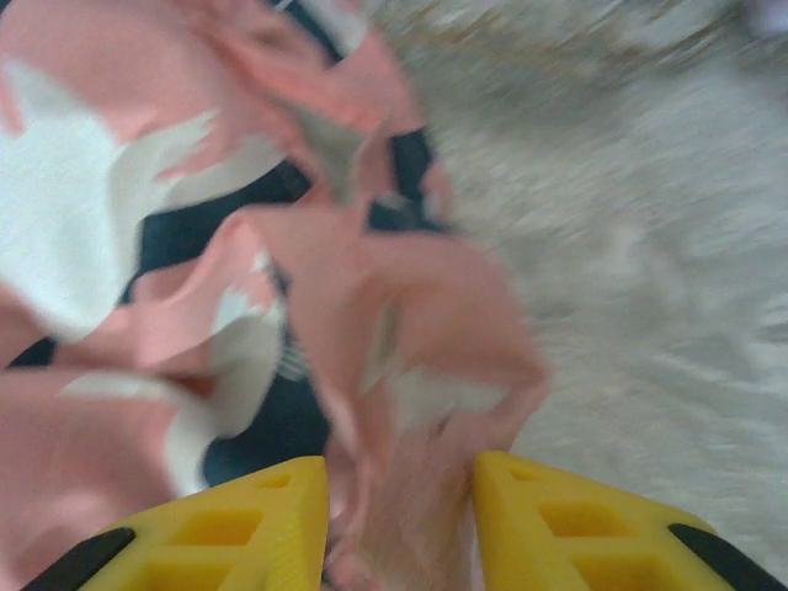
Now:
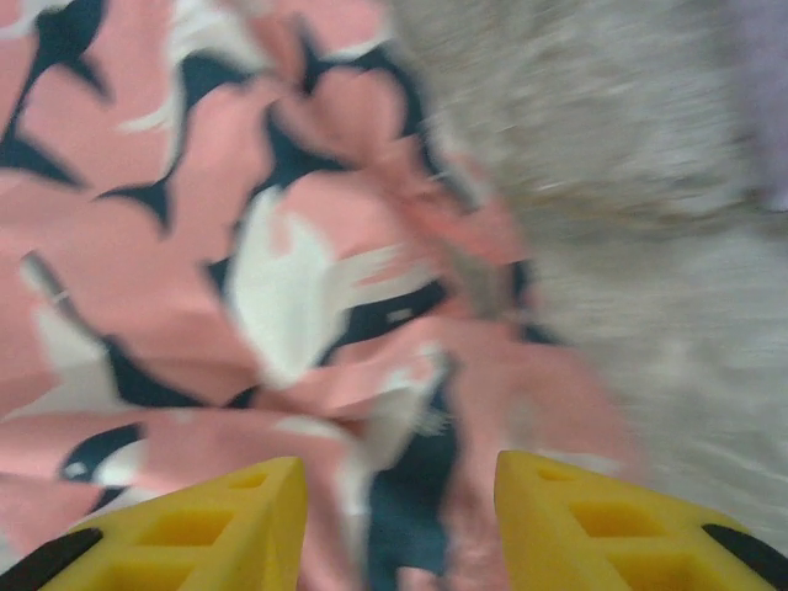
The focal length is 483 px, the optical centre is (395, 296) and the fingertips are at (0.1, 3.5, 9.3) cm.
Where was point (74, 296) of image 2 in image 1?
out of view
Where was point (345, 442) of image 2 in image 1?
[179, 404]
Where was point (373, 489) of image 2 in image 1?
[217, 460]
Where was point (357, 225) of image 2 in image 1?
[152, 85]
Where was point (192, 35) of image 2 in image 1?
out of view
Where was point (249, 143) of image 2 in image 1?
out of view
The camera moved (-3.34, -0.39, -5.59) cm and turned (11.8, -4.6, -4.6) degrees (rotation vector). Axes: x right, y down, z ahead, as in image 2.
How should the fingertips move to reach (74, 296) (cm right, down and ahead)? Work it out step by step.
Same point in image 1: out of view, so can't triangulate
Depth ≈ 20.4 cm
Right of the camera ≈ -13.8 cm
Down from the camera ≈ 0.0 cm
Offset = (right, down, depth) - fingertips = (-13.8, 0.0, 20.4) - (0.1, 3.5, 9.3) = (-13.9, -3.5, 11.1) cm
Between the fingers? no
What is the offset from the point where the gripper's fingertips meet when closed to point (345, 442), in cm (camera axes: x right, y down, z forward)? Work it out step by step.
Same point in image 1: (179, 404)
Lens distortion: small
Corrected for the turn = (179, 404) rotated by (-11.8, 4.6, 4.6) degrees = (199, 492)
Disparity in x = 199 - 345 = -146 px
Pixels from centre = 199 - 395 = -196 px
Depth = (focal length · move right - pixels from centre · move ahead) / disparity = (483 · (-3.34) - (-196) · (-5.59)) / (-146) = (-1613.22 - 1095.64) / (-146) = -2708.86 / (-146) = 18.6 cm
Right of the camera = (x - centre x) · depth / focal length = (345 - 395) · 18.6 / 483 = -1.9 cm
Down from the camera = (y - centre y) · depth / focal length = (442 - 296) · 18.6 / 483 = 5.6 cm
Offset = (right, down, depth) - fingertips = (-1.9, 5.6, 18.6) - (0.1, 3.5, 9.3) = (-2.0, 2.1, 9.3) cm
Between the fingers? no
